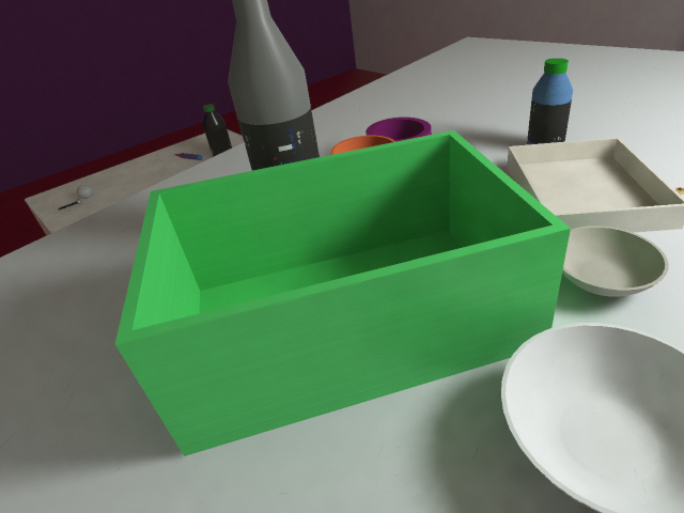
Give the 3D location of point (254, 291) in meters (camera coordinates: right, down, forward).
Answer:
(-0.090, 0.036, 0.493)

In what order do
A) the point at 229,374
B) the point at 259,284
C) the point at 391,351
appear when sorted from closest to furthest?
the point at 229,374 < the point at 391,351 < the point at 259,284

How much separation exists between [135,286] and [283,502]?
17.5 centimetres

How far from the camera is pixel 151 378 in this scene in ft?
0.997

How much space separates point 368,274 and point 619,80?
2.801ft

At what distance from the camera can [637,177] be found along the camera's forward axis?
56.3 cm

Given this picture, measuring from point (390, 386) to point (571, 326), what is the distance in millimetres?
146

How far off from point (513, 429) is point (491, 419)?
54 millimetres

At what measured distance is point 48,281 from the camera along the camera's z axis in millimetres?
564

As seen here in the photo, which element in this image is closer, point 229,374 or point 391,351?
point 229,374

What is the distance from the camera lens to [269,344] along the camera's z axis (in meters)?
0.310

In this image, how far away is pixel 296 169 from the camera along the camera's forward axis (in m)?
0.452

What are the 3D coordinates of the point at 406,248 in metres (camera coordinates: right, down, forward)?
(0.073, -0.009, 0.517)

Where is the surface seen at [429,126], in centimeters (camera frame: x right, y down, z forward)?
(12.8, -19.0, 67.5)

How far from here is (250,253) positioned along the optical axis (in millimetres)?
494

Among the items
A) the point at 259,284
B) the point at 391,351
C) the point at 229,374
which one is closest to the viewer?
the point at 229,374

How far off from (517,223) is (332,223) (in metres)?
0.198

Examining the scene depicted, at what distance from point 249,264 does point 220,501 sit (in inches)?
9.41

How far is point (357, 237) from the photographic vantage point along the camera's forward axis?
1.679 feet

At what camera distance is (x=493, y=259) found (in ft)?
1.024

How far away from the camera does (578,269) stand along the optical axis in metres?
0.448

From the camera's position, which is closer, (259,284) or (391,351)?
(391,351)
